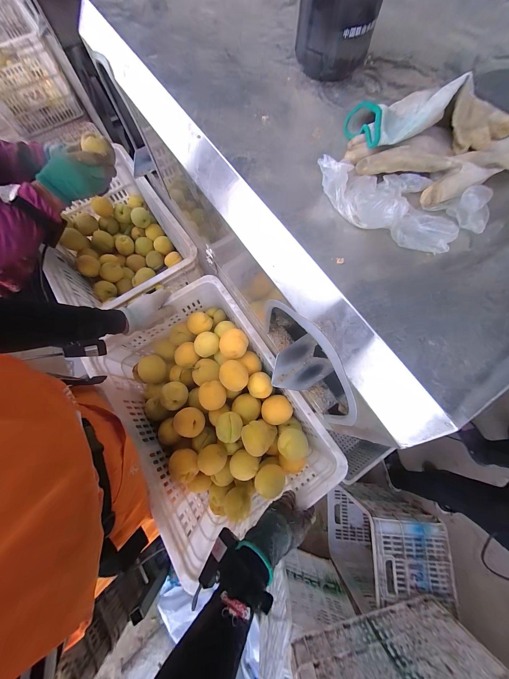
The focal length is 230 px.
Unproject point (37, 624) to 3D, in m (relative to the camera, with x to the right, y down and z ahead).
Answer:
(-0.153, 0.201, 0.163)

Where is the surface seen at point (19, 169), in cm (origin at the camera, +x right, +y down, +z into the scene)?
(-55.9, -40.3, 54.8)

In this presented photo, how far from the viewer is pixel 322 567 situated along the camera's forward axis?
1.16 metres

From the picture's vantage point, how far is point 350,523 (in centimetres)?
128.9

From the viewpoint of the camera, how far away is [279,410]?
56.7 cm

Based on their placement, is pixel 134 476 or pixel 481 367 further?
pixel 134 476

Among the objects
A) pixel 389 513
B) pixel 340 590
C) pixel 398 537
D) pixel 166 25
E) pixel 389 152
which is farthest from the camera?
pixel 340 590

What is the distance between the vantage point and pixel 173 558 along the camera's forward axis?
398mm

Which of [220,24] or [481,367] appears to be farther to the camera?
[220,24]

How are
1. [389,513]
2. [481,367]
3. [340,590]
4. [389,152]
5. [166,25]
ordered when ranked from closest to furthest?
[481,367], [389,152], [166,25], [389,513], [340,590]

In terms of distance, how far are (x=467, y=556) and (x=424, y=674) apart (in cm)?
145.4

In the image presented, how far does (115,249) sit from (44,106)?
869 millimetres

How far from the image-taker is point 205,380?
580mm

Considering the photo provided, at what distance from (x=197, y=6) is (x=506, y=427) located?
2049 mm

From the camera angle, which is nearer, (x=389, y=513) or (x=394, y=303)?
(x=394, y=303)

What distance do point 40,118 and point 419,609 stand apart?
2.46 metres

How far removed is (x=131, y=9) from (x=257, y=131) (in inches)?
14.11

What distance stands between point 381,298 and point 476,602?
7.643 feet

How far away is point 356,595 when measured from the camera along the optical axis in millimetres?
974

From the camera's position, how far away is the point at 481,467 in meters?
1.31

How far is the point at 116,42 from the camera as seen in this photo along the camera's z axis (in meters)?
0.36

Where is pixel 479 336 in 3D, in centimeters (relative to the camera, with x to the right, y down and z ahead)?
(20.8, -0.3, 21.3)

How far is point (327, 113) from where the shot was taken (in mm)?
313
